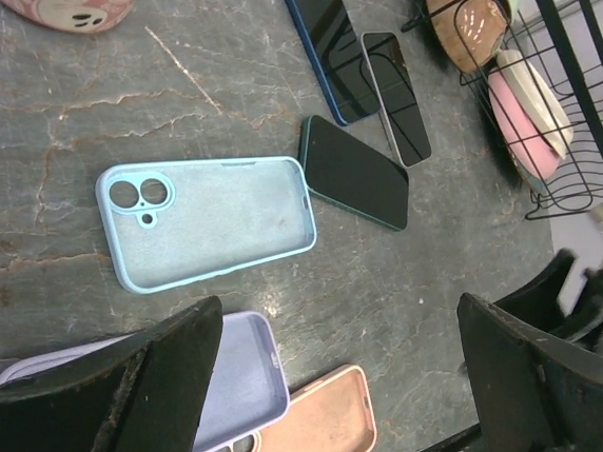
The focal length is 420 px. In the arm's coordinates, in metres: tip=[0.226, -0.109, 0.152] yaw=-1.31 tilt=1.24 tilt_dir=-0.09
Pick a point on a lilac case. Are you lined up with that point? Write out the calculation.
Lilac case: pixel (247, 395)
Spot straight below the gripper: (169, 319)
Gap right in the image ≈ 0.052 m
Gap up in the image ≈ -0.048 m
Image right, in the arm's axes = (cos(yaw), sin(yaw)) = (cos(-1.31), sin(-1.31)) = (0.258, -0.966)
Image up, in the arm's axes = (-sin(yaw), cos(yaw)) = (0.966, 0.258)
Move = gap right × image right + gap up × image up = 0.052 × (0.258, -0.966) + (-0.048) × (0.966, 0.258) = (-0.033, -0.063) m
Target = tip + move = (0.226, -0.109) + (-0.033, -0.063) = (0.193, -0.172) m
Length of the move = √((-0.033)² + (-0.063)²) = 0.071 m
Lined up (within 0.02 m)? 0.071 ≥ 0.02, so no
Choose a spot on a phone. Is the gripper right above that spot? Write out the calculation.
Phone: pixel (348, 172)
Spot straight below the gripper: (169, 319)
Gap right in the image ≈ 0.147 m
Gap up in the image ≈ 0.137 m
Image right, in the arm's axes = (cos(yaw), sin(yaw)) = (cos(-1.31), sin(-1.31)) = (0.258, -0.966)
Image up, in the arm's axes = (-sin(yaw), cos(yaw)) = (0.966, 0.258)
Move = gap right × image right + gap up × image up = 0.147 × (0.258, -0.966) + 0.137 × (0.966, 0.258) = (0.170, -0.107) m
Target = tip + move = (0.226, -0.109) + (0.170, -0.107) = (0.396, -0.216) m
Length of the move = √(0.170² + (-0.107)²) = 0.201 m
Lined up (within 0.02 m)? 0.201 ≥ 0.02, so no
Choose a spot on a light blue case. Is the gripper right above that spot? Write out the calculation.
Light blue case: pixel (226, 216)
Spot straight below the gripper: (169, 319)
Gap right in the image ≈ 0.033 m
Gap up in the image ≈ 0.072 m
Image right, in the arm's axes = (cos(yaw), sin(yaw)) = (cos(-1.31), sin(-1.31)) = (0.258, -0.966)
Image up, in the arm's axes = (-sin(yaw), cos(yaw)) = (0.966, 0.258)
Move = gap right × image right + gap up × image up = 0.033 × (0.258, -0.966) + 0.072 × (0.966, 0.258) = (0.078, -0.013) m
Target = tip + move = (0.226, -0.109) + (0.078, -0.013) = (0.304, -0.122) m
Length of the move = √(0.078² + (-0.013)²) = 0.079 m
Lined up (within 0.02 m)? 0.079 ≥ 0.02, so no
